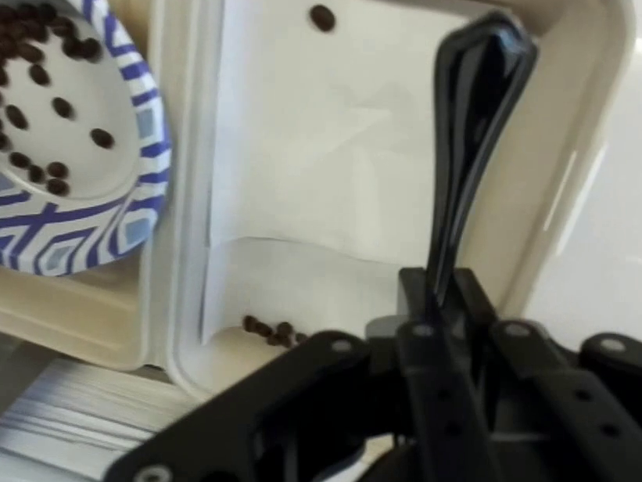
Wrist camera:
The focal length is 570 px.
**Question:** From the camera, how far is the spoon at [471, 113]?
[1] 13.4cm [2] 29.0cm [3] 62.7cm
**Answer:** 1

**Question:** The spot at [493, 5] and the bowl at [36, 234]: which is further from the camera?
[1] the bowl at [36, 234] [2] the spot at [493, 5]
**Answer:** 1

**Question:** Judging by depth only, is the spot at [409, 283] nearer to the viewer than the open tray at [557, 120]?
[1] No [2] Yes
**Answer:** 2

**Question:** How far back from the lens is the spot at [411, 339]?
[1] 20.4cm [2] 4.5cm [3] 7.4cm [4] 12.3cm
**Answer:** 4

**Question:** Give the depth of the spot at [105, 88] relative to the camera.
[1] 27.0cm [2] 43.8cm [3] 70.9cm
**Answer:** 1

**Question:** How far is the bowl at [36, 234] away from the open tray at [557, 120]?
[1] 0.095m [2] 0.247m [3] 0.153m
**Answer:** 2

